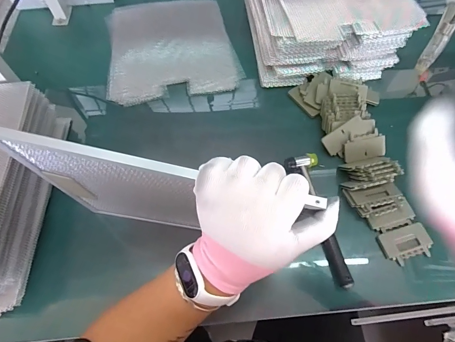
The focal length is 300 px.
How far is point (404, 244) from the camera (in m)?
0.507
